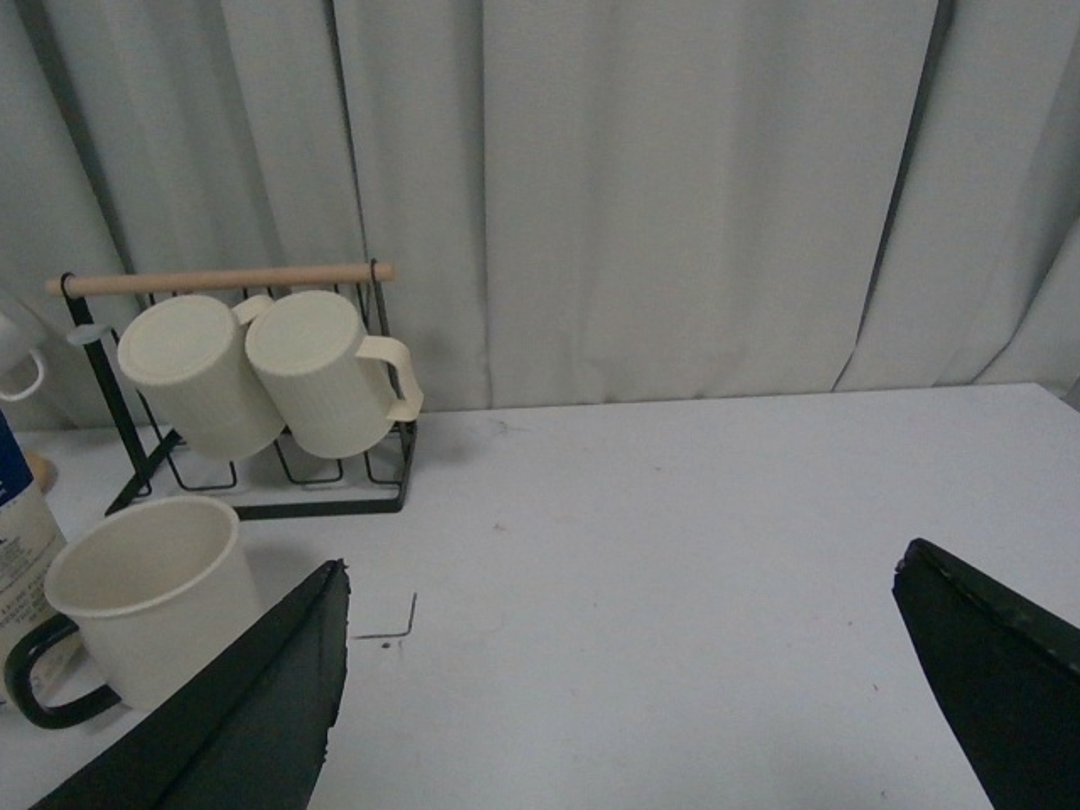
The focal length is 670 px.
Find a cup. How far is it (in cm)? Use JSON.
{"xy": [313, 353], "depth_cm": 42.1}
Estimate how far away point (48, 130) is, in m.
0.467
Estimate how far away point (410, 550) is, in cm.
48.5
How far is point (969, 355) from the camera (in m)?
0.650
